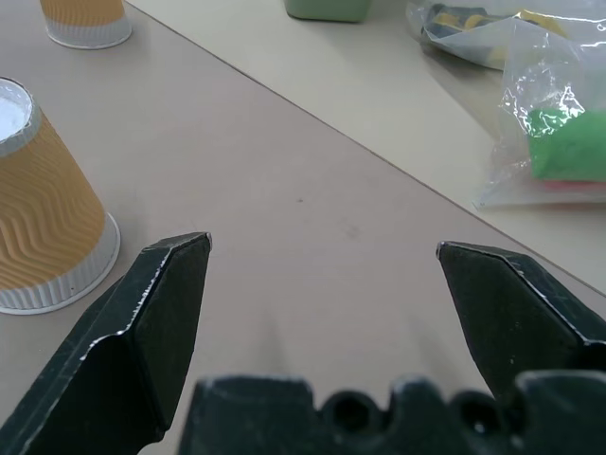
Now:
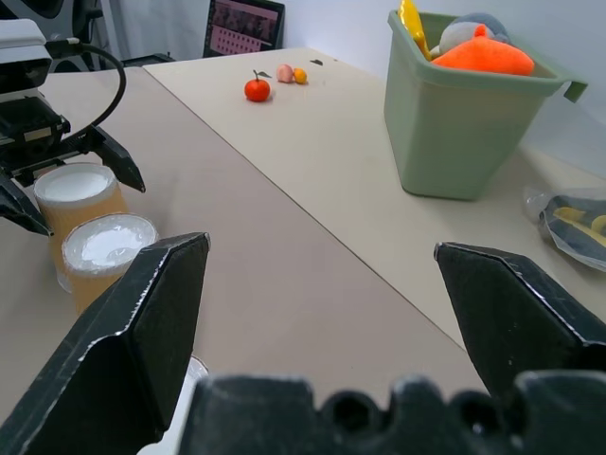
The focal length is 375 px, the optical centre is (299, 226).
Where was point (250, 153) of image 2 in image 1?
out of view
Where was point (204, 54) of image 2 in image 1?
out of view
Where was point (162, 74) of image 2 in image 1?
out of view
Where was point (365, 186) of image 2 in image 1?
[250, 15]
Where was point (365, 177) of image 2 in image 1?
[250, 8]
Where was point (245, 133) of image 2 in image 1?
out of view
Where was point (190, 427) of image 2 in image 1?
on the gripper
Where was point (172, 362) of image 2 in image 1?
on the gripper
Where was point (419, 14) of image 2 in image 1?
out of view
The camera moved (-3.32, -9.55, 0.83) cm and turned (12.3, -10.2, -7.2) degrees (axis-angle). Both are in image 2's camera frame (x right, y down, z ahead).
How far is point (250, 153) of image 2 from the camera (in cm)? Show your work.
In image 1: out of view, so can't triangulate
Depth by eye ≈ 49.7 cm
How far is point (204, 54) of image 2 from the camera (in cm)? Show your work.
In image 1: out of view, so can't triangulate
Depth by eye ≈ 115.7 cm
